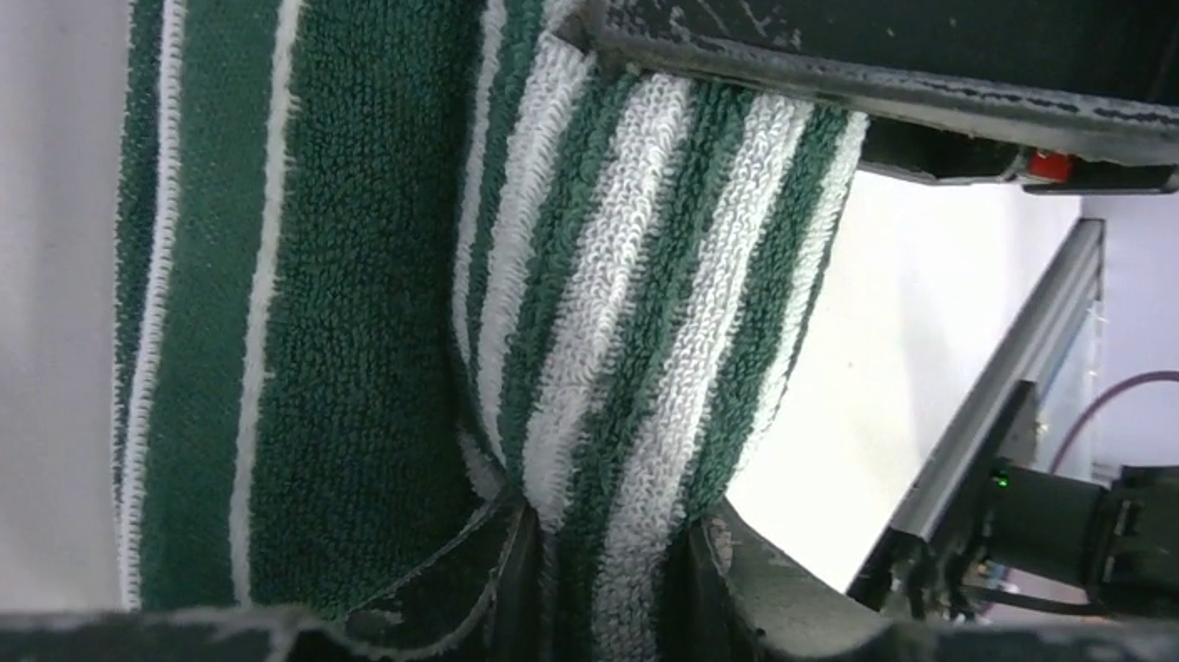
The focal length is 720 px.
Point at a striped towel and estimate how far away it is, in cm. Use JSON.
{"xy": [402, 171], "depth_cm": 12.3}
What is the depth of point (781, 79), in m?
0.094
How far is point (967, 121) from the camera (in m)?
0.091
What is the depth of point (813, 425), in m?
0.284
